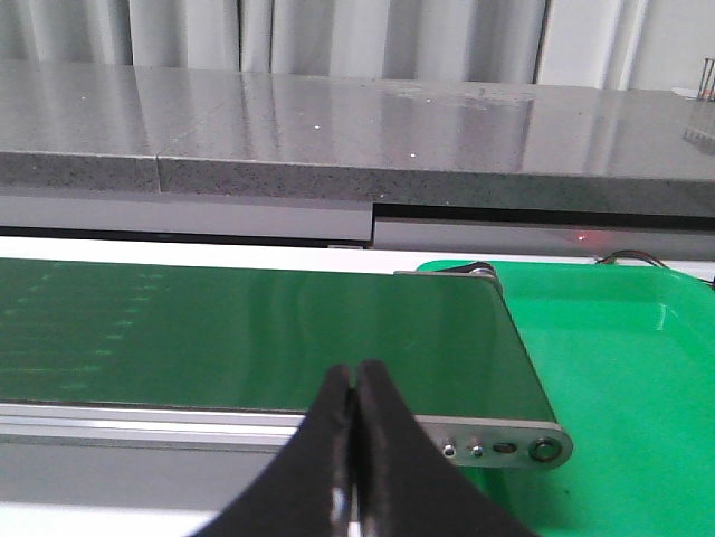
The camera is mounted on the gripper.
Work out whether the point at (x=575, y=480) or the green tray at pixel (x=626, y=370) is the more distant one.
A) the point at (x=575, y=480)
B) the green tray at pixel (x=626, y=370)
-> B
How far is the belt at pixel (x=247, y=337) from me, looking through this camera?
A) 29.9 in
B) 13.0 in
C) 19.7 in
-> B
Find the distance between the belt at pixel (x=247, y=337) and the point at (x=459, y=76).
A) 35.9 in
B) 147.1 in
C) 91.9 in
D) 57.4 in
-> A
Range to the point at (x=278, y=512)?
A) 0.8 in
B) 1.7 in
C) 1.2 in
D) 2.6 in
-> D
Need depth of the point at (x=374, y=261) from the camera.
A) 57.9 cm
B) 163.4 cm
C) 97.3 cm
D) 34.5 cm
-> A
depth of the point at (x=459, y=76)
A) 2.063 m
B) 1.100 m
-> B
